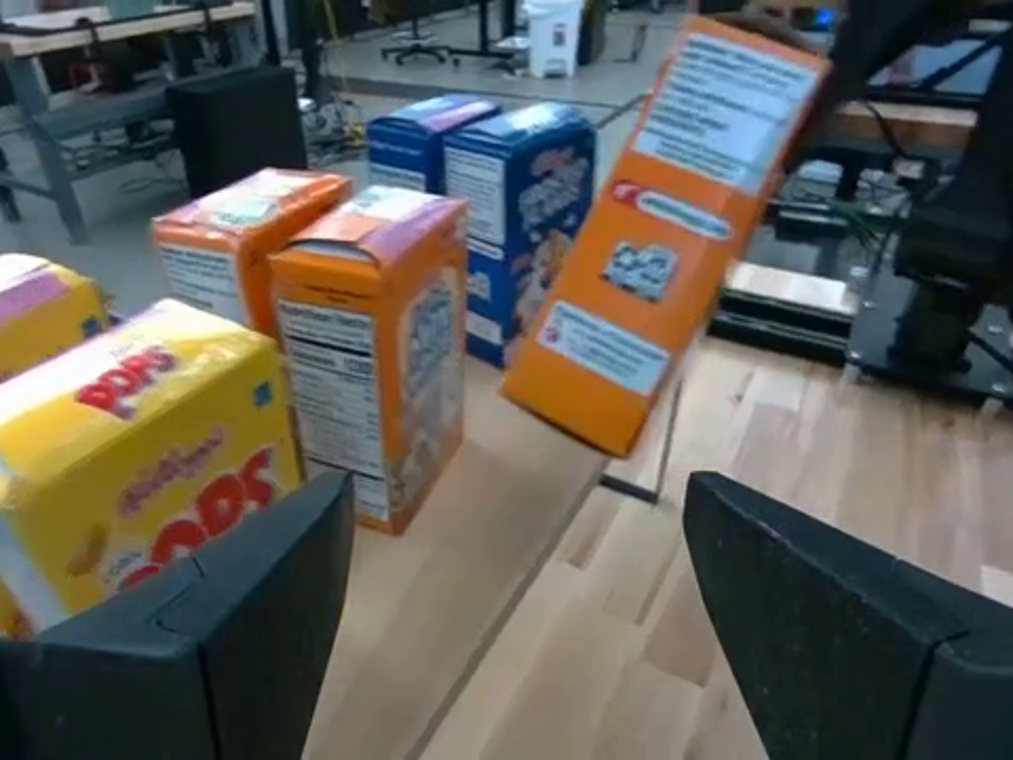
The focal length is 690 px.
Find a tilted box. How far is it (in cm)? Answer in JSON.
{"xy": [667, 235], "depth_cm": 18.6}
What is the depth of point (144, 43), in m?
3.515
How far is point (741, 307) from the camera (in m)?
0.704
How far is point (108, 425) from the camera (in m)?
0.149
